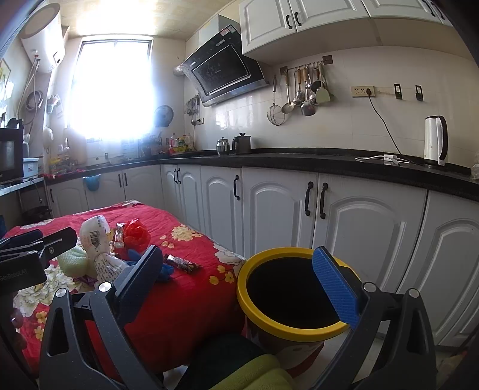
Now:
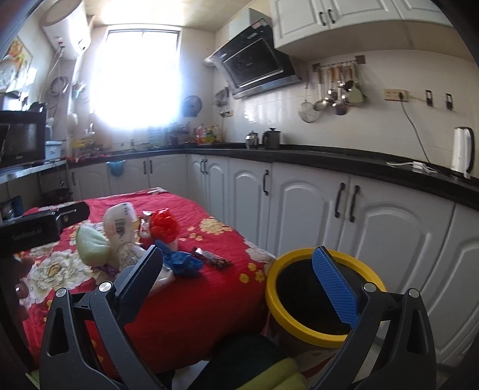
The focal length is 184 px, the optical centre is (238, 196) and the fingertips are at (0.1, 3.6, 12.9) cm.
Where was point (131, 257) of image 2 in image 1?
[106, 266]
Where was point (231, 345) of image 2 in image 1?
[211, 346]
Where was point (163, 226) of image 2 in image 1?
[134, 236]
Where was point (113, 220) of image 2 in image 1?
[88, 233]
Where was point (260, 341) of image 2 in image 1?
[240, 341]
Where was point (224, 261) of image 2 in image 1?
[193, 265]
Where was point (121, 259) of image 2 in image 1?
[98, 268]
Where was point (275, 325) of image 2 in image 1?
[252, 325]
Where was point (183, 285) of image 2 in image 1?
[156, 289]
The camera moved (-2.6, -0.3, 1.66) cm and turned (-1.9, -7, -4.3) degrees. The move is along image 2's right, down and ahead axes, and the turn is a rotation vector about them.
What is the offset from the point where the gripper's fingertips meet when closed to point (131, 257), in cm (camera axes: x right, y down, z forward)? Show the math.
In image 1: (106, 266)
Lens distortion: too large to triangulate
Estimated depth ~ 21.3 cm
Right of the camera ~ -14.8 cm
Down from the camera ~ 8.4 cm
From the fingertips = (right, down, depth) - fingertips = (-14.8, 8.4, 21.3) - (0.1, 3.6, 12.9) = (-14.9, 4.8, 8.4) cm
Between the fingers? no
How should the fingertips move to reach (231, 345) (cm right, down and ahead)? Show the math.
In image 1: (211, 346)
Lens distortion: large, but it mostly cancels out here
Without the rotation = (211, 346) rotated by (1.9, 7, 4.3) degrees = (224, 333)
Shift in y = 333 - 345 = -12 px
Pixels from centre = 333 - 196 = 137 px
Depth = (focal length * move down - pixels from centre * move ahead) / shift = (184 * (-0.3) - 137 * 1.66) / (-12) = (-55.2 - 227.42) / (-12) = -282.62 / (-12) = 23.6 cm
Right of the camera ~ -1.1 cm
Down from the camera ~ 25.2 cm
From the fingertips = (right, down, depth) - fingertips = (-1.1, 25.2, 23.6) - (0.1, 3.6, 12.9) = (-1.2, 21.6, 10.7) cm
Between the fingers? no
